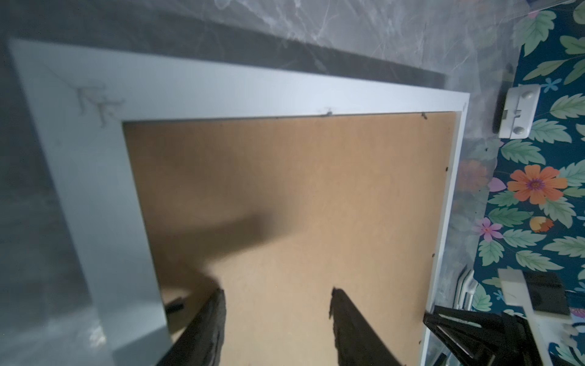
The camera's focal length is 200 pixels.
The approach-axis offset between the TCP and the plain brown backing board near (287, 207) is 34 mm.
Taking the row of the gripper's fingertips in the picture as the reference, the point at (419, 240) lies above it.
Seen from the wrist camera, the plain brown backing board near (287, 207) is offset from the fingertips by 4 mm right.
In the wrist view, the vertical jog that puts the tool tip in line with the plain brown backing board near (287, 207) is 27 mm up.
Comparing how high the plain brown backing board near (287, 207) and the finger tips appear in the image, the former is higher.
